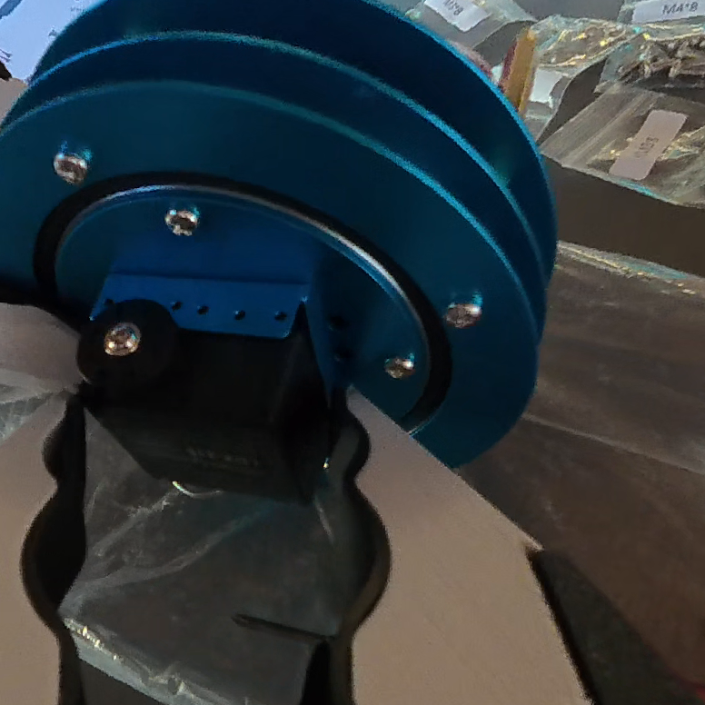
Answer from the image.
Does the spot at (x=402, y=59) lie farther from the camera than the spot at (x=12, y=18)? No.
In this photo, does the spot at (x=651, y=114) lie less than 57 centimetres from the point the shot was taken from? Yes.
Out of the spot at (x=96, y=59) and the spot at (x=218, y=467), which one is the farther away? spot at (x=218, y=467)
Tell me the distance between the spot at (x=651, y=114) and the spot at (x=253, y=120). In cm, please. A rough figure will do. 18
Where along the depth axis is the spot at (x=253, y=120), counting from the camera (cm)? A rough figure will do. 11
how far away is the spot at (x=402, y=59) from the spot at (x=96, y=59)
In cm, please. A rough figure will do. 5
